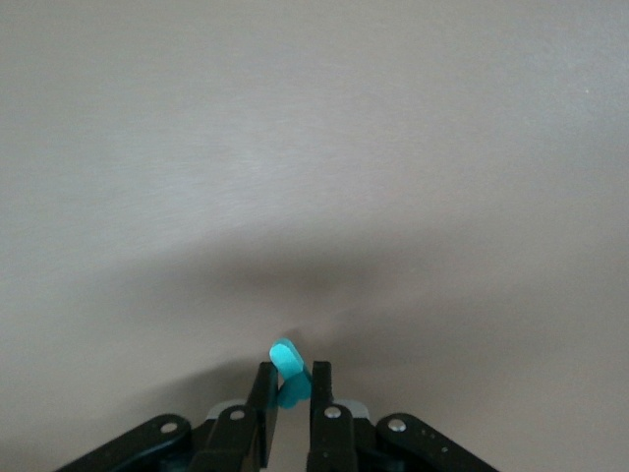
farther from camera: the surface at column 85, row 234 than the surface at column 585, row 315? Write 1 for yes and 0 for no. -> 0
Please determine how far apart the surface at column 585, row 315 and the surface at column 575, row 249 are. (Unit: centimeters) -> 3.6
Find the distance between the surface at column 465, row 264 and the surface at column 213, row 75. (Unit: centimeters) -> 15.3
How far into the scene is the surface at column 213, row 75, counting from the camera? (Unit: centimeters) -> 17.5
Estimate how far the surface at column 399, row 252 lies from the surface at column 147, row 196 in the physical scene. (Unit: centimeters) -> 12.2
